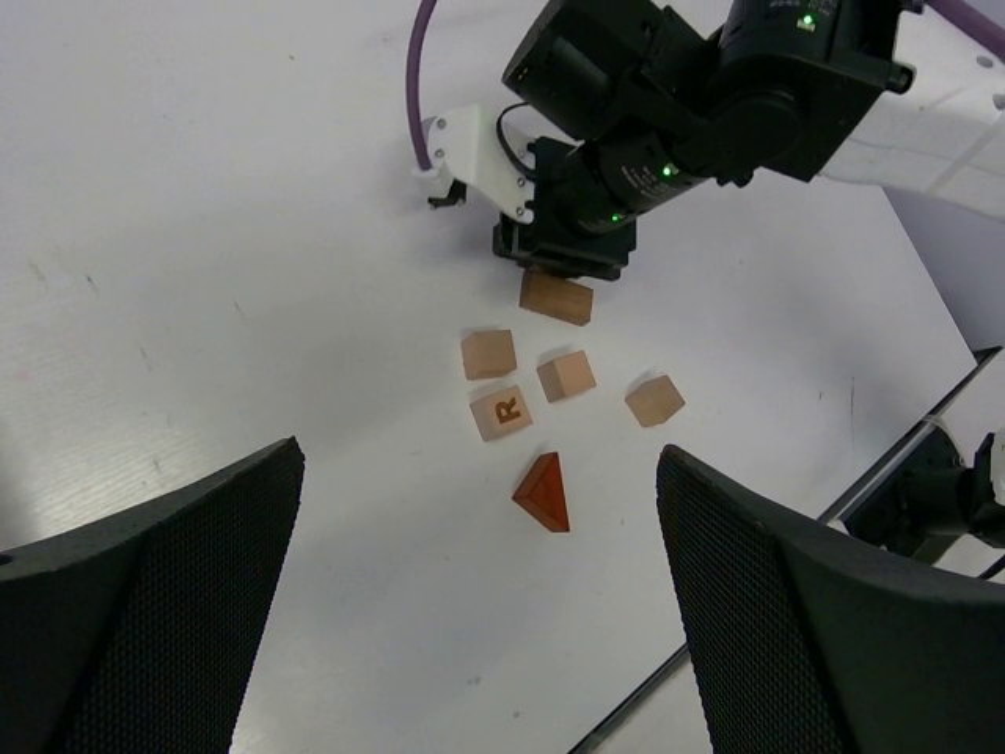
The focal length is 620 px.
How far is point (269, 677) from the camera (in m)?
0.371
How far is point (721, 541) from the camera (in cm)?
10.3
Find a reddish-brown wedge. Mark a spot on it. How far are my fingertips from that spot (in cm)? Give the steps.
Where the fingertips would meet: at (475, 454), depth: about 14.9 cm
Reddish-brown wedge: at (545, 492), depth: about 44.1 cm
Forward = object depth - fingertip depth = 44.1 - 14.9 = 29.2 cm
Right of the fingertips: about 3.8 cm
Down from the fingertips: about 6.2 cm
Straight-line distance = sqrt(forward^2 + right^2 + down^2) = sqrt(29.2^2 + 3.8^2 + 6.2^2) = 30.1 cm
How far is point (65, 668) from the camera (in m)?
0.070
